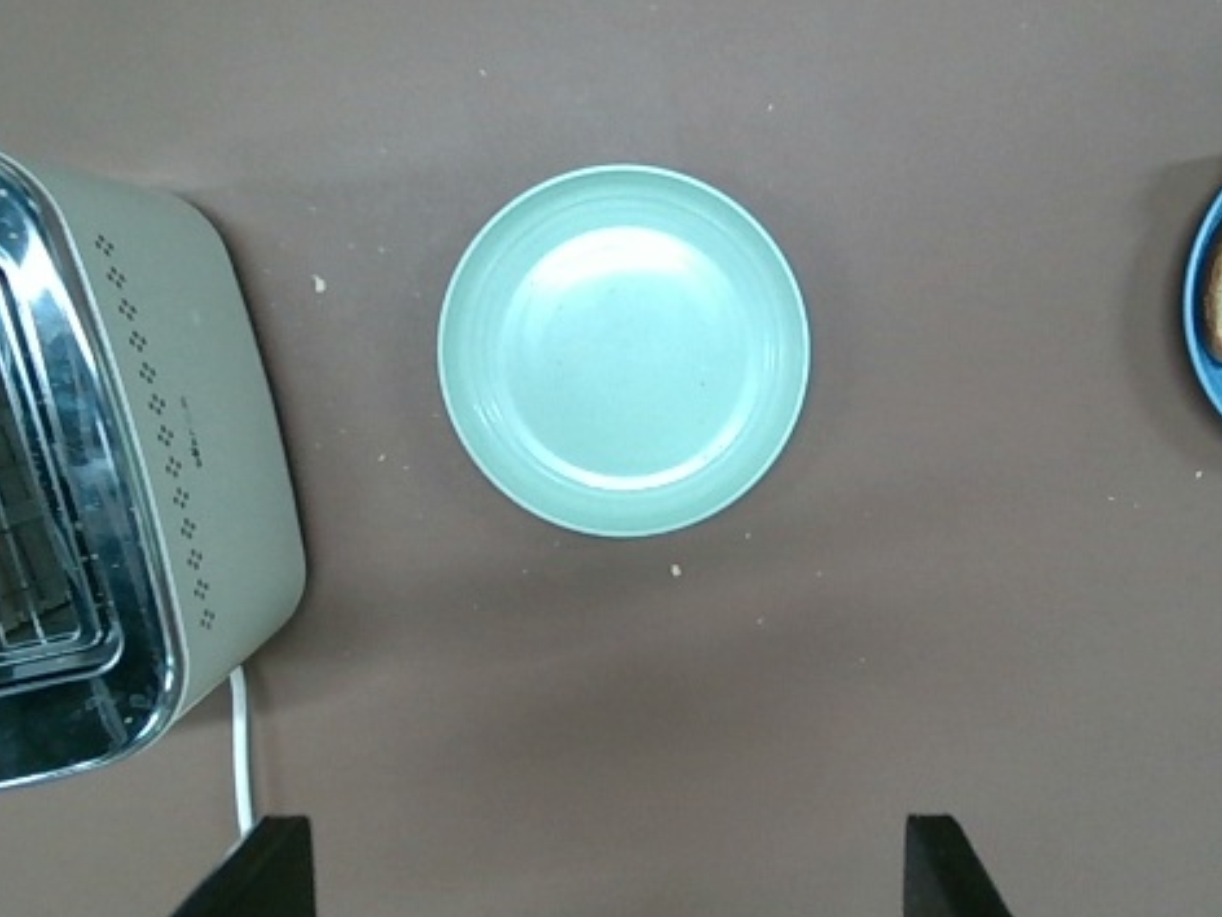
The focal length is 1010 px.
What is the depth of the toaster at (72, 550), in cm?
40.2
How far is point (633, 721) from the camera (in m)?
0.59
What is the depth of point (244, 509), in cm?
48.2
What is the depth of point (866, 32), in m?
0.54
